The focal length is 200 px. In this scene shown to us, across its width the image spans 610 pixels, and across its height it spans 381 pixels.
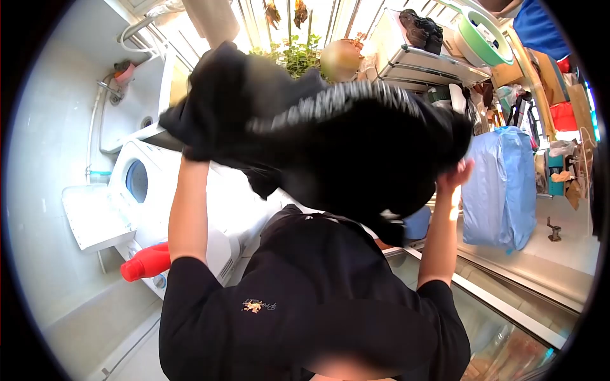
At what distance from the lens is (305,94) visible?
0.820ft

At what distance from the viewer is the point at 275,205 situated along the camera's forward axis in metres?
1.532

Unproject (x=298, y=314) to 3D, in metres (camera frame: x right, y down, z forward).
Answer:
(-0.009, 0.147, 0.201)

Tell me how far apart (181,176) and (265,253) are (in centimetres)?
22.4

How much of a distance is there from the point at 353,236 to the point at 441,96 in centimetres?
112.3

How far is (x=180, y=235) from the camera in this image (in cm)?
32.7

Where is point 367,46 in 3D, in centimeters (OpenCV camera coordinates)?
(36.5, -87.1, 88.6)

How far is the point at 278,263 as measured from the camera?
1.028 feet

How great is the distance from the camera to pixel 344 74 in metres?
1.095

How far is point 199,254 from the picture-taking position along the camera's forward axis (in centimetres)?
34.6

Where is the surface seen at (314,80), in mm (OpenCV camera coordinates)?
(12, -162, 253)

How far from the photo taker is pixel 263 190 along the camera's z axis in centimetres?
66.9

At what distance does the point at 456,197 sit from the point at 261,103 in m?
0.449

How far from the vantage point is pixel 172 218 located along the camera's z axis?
32.8 centimetres

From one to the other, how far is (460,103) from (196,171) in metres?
1.285

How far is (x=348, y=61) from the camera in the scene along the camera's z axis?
1029mm
